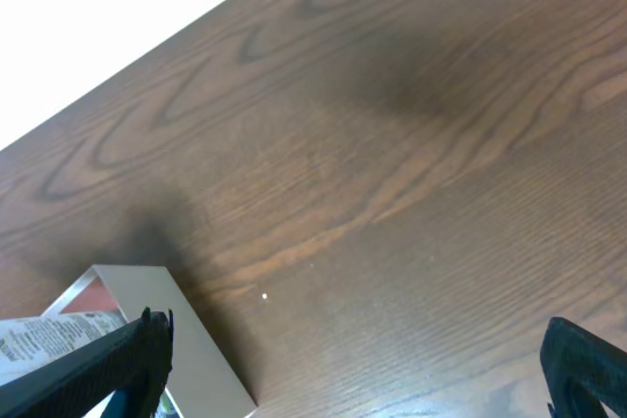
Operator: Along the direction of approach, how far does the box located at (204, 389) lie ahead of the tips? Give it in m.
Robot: 0.166
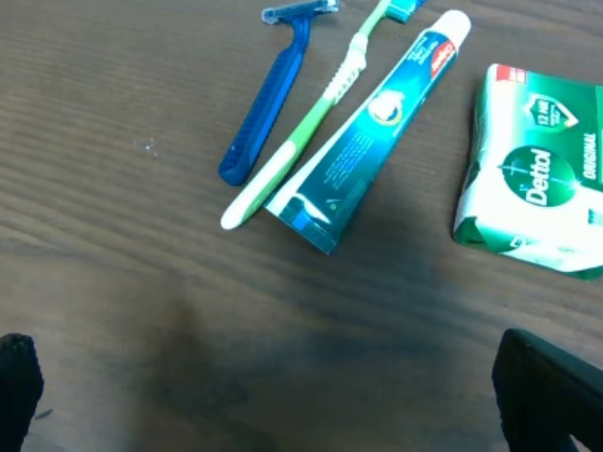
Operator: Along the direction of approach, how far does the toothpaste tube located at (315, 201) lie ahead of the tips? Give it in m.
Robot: 0.105
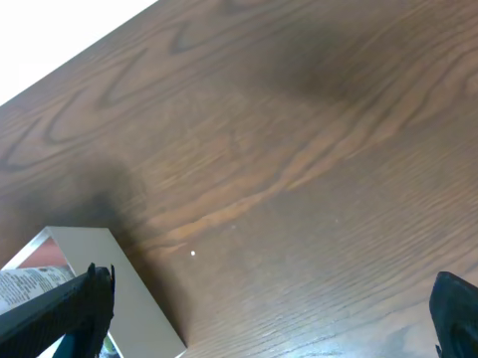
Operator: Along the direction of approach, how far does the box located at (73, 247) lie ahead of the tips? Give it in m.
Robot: 0.216
